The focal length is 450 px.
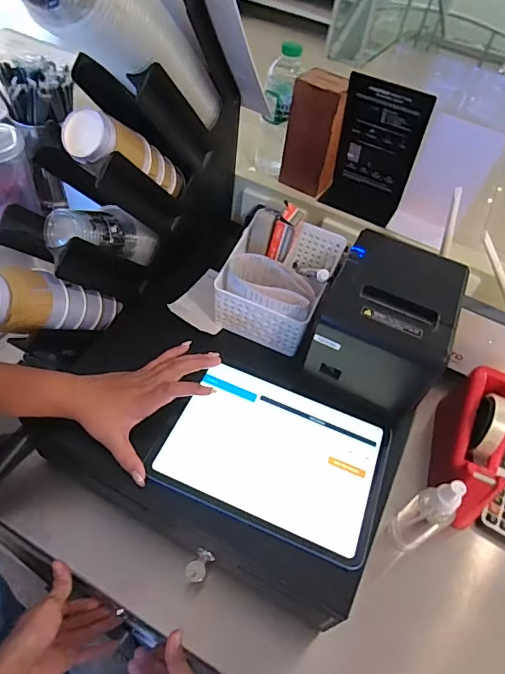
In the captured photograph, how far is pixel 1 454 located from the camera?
58.8cm

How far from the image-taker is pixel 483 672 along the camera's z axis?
1.096 m

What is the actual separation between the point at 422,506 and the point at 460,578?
2.789 feet

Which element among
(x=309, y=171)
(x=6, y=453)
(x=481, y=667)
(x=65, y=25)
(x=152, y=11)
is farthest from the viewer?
(x=481, y=667)

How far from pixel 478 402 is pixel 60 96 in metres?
0.818

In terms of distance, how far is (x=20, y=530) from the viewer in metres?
0.553

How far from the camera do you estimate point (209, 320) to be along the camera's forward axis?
0.630 metres

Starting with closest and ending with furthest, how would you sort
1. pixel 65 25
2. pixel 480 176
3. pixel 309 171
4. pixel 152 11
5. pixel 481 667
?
pixel 65 25 → pixel 152 11 → pixel 480 176 → pixel 309 171 → pixel 481 667

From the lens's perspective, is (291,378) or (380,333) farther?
(291,378)

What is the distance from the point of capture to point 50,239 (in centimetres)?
56.8

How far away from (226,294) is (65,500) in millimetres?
335

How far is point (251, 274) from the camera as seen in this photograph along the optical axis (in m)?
0.618

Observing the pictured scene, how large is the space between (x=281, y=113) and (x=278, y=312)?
357 mm

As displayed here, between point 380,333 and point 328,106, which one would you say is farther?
point 328,106

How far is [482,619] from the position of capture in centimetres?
110.5

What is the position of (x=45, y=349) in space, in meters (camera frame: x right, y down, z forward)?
(-0.282, 0.016, 0.615)

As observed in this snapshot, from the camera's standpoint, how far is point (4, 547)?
62.8 cm

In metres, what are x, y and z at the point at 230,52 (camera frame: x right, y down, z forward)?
(-0.029, -0.366, 0.584)

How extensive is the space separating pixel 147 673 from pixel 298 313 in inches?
17.60

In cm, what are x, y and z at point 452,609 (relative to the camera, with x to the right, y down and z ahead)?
(51.5, 70.0, 116.4)

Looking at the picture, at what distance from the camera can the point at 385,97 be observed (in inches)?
24.77

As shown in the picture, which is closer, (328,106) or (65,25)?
(65,25)

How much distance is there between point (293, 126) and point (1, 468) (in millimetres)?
641
